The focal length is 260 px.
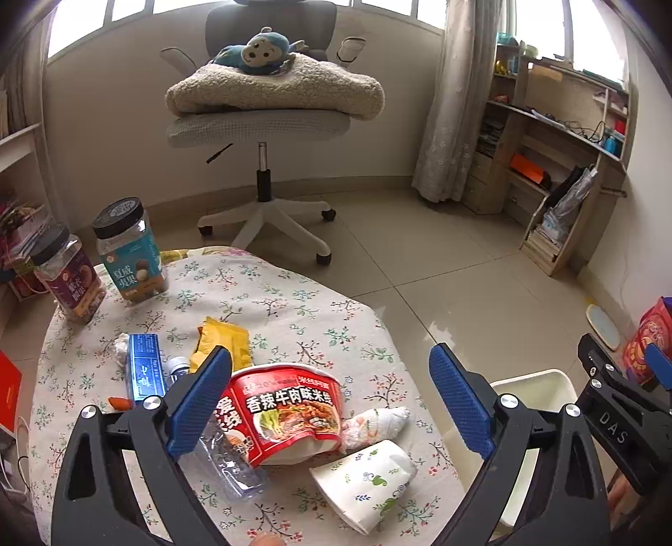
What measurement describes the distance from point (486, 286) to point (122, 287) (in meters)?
1.079

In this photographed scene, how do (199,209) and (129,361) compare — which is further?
(199,209)

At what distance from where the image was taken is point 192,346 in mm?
315

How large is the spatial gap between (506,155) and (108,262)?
175.4cm

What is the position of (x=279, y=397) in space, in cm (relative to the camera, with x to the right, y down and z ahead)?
(-4.4, 10.4, 20.6)

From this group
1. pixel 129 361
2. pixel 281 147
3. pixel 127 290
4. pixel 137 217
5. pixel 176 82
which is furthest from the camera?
pixel 281 147

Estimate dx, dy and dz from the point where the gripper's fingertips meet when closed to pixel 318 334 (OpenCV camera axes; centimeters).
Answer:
(-1.6, 4.2, 22.0)

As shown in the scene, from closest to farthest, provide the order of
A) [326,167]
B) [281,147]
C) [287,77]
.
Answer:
[287,77] < [281,147] < [326,167]

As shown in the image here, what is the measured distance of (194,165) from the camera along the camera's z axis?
1.003m

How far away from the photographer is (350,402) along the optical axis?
27.7 cm

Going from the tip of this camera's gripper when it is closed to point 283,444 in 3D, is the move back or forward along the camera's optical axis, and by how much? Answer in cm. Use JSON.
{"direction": "forward", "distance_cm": 3.8}

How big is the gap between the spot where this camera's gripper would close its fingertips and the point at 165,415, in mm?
87

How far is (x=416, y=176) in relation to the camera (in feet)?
4.332

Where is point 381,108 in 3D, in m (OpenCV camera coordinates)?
(0.126, -0.421, 0.534)

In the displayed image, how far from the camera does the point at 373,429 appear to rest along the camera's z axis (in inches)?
8.97

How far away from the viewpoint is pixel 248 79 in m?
0.434

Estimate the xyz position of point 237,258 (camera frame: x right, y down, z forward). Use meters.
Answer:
(-0.175, -0.037, 0.464)

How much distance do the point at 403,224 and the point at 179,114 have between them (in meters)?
1.005

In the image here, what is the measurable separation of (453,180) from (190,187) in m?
1.371

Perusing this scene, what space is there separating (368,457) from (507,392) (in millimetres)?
249

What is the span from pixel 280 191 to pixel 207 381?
50.61 inches

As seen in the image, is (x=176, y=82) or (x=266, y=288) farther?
(x=176, y=82)

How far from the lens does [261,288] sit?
1.417 feet

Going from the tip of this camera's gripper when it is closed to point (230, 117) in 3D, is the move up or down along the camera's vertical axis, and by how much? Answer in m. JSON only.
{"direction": "up", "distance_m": 0.401}

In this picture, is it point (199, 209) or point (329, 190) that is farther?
point (329, 190)

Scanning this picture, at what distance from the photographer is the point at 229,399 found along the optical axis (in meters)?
0.201

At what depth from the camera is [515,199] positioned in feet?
4.464
